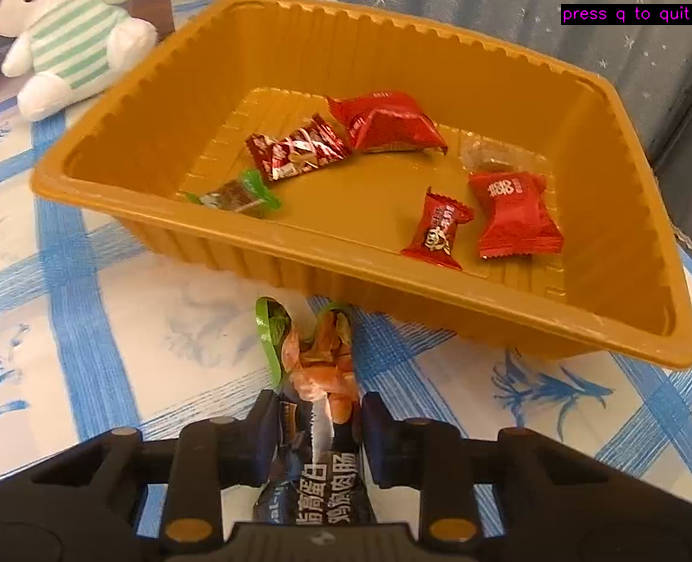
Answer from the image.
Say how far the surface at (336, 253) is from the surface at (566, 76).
approx. 8.9 in
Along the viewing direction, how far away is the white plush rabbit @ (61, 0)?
approx. 8.8 in
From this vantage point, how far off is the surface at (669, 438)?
approx. 7.0 in
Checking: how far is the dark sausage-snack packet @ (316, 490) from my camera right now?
approx. 4.8 in
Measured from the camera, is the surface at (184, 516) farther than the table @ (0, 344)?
no
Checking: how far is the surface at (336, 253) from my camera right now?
approx. 5.5 in
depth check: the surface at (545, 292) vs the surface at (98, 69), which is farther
the surface at (98, 69)
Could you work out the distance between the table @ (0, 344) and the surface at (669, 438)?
approx. 13.3 in
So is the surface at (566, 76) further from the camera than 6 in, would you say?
yes
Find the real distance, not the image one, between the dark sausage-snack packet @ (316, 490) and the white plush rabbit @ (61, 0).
approx. 13.2 in
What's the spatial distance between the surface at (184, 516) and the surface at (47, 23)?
approx. 13.1 in
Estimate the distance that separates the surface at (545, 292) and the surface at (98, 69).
approx. 12.9 in
